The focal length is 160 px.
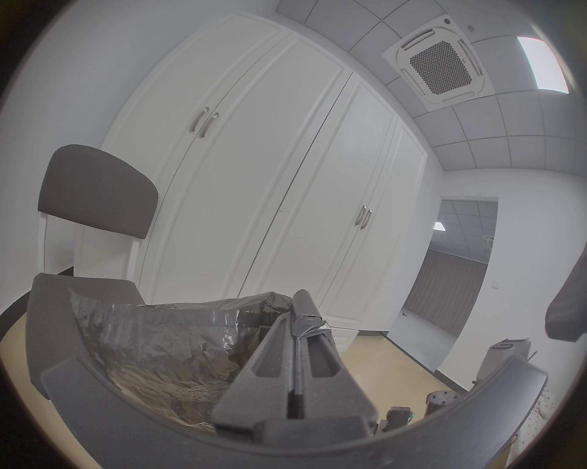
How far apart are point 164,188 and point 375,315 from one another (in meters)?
2.38

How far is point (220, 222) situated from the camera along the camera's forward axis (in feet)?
1.77

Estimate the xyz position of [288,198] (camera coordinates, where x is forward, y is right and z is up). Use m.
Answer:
(0.608, -0.020, 0.147)

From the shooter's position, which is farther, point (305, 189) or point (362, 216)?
point (362, 216)

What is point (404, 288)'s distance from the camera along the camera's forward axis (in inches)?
77.39

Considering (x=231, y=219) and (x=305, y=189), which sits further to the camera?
(x=305, y=189)

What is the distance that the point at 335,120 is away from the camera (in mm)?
613

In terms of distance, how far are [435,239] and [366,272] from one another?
6.18m

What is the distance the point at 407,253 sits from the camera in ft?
5.95

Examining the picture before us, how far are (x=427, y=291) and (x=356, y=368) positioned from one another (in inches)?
254.01

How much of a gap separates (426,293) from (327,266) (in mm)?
7210

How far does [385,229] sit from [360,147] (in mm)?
461

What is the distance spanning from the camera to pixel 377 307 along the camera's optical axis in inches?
69.42

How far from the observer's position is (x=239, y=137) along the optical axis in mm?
506

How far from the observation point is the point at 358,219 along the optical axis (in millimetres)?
739

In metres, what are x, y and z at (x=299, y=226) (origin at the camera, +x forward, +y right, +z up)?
(0.644, 0.027, 0.038)

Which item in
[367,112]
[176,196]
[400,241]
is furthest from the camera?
[400,241]

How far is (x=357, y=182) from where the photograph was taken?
702 mm

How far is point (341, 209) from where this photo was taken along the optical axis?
0.70m

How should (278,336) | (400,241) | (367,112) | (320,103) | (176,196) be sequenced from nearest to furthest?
(278,336) → (176,196) → (320,103) → (367,112) → (400,241)

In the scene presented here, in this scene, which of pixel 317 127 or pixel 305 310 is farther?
pixel 317 127

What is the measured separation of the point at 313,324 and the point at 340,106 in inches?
34.51

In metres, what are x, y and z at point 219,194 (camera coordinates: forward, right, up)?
(0.523, -0.260, 0.145)
